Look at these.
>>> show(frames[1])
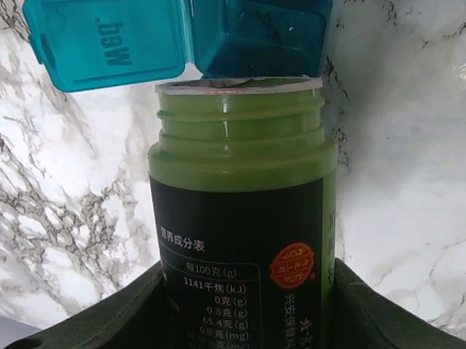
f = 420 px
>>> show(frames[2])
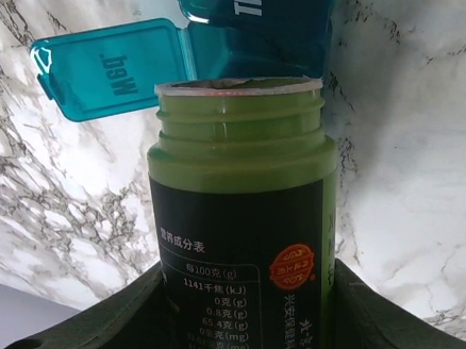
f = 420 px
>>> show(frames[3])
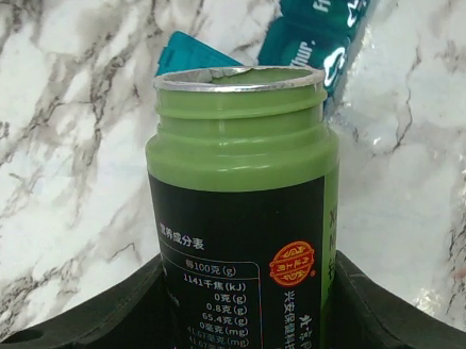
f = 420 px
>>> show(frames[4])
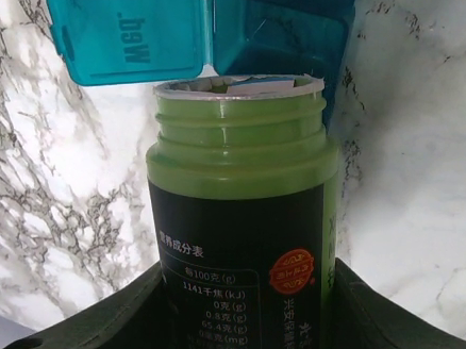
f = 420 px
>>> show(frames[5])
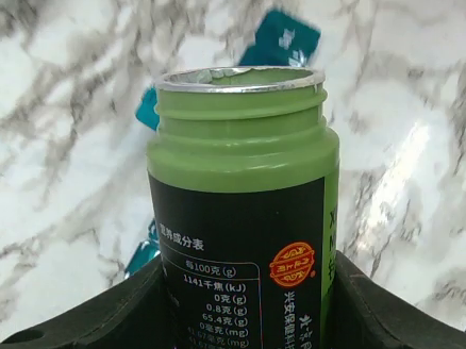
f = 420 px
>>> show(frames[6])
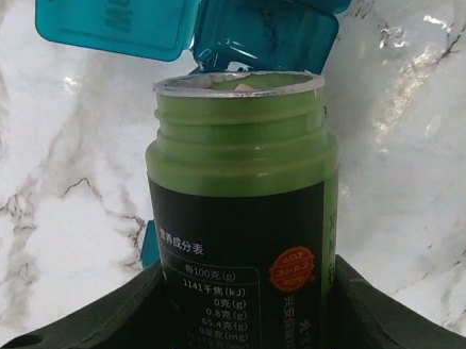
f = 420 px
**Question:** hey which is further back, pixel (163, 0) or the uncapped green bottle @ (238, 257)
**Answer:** pixel (163, 0)

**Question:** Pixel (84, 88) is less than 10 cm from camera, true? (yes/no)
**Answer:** no

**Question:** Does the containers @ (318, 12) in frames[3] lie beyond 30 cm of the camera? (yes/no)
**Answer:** no

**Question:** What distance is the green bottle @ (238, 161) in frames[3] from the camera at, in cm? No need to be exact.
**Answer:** approx. 9 cm

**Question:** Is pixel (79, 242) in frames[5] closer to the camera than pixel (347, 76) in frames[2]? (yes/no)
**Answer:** no

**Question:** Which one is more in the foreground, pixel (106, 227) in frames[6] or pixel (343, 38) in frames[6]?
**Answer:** pixel (343, 38) in frames[6]

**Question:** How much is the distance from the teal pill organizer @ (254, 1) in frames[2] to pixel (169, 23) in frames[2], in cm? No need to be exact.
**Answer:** approx. 3 cm

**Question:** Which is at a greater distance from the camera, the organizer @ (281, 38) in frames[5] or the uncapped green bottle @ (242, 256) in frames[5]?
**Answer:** the organizer

